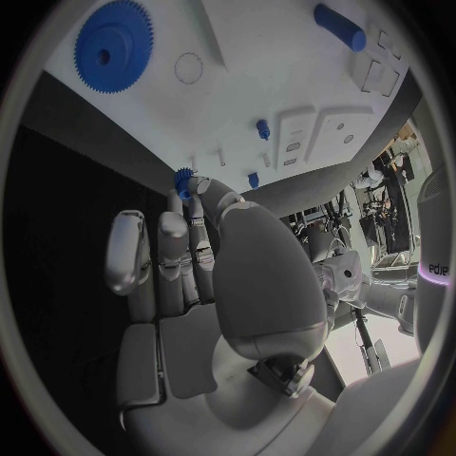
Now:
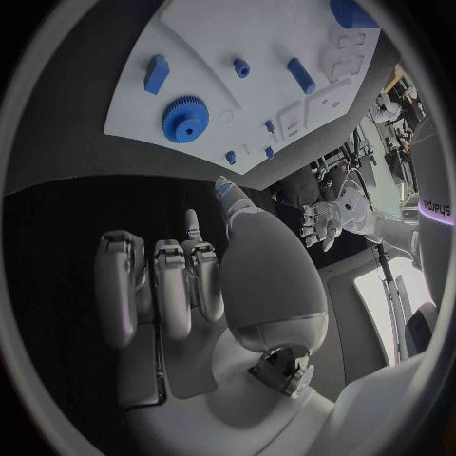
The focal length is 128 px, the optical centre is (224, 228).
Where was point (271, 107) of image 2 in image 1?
[272, 93]
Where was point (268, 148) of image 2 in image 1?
[253, 174]
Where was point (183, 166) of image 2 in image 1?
[119, 154]
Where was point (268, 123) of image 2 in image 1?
[262, 123]
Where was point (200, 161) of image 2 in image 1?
[146, 154]
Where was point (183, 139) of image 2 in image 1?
[93, 73]
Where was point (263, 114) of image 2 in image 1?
[258, 102]
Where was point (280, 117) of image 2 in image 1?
[282, 120]
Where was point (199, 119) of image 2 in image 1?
[132, 42]
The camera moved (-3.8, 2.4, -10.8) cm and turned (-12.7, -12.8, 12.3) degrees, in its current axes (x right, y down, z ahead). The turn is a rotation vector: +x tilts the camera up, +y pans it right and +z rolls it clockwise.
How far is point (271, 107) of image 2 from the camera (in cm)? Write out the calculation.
In image 1: (272, 93)
Lens distortion: too large to triangulate
Estimated depth ≈ 16.5 cm
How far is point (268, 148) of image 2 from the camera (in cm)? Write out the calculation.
In image 1: (253, 174)
Lens distortion: too large to triangulate
Estimated depth ≈ 29.4 cm
